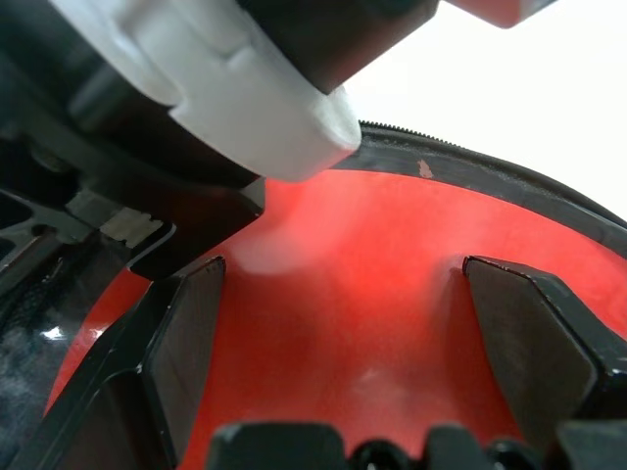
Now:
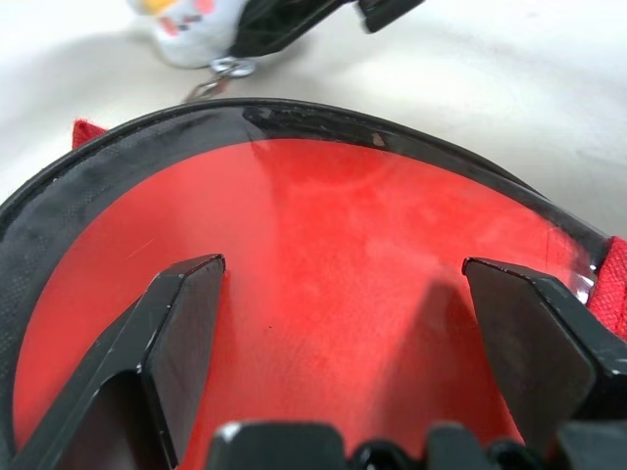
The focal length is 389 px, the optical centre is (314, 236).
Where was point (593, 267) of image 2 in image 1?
out of view
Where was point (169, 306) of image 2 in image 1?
on the gripper
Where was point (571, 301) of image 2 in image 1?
on the gripper
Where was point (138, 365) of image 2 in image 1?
on the gripper
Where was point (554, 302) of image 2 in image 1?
on the gripper
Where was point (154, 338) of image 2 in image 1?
on the gripper
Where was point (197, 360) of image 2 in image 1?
on the gripper
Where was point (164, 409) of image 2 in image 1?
on the gripper
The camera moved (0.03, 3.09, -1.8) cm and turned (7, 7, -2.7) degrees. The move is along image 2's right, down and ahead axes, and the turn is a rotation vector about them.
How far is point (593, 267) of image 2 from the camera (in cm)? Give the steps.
Match in image 1: out of view, so can't triangulate
Estimated depth ≈ 11.5 cm
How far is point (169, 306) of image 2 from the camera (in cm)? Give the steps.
Match in image 1: it moves with the camera, so can't triangulate
Estimated depth ≈ 6.9 cm
